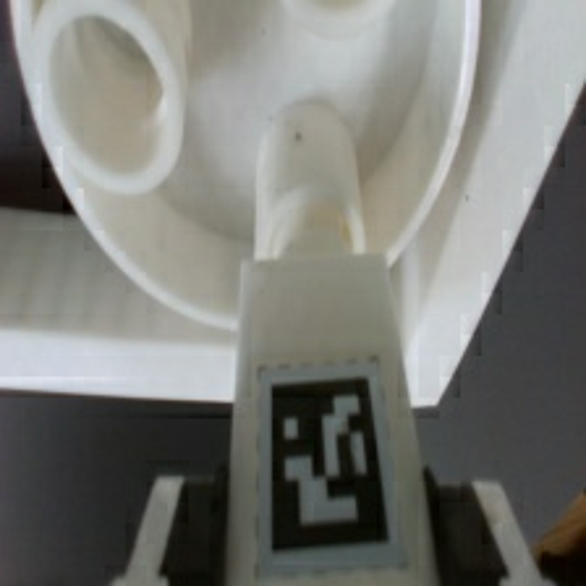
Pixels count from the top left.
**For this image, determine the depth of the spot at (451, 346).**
0.145 m

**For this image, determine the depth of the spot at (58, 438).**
0.220 m

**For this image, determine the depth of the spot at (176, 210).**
0.137 m

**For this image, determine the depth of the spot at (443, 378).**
0.154 m

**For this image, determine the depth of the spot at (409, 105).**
0.123 m

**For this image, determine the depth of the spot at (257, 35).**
0.115 m

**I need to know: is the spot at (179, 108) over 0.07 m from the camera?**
yes

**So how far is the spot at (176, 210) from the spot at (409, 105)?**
0.077 m

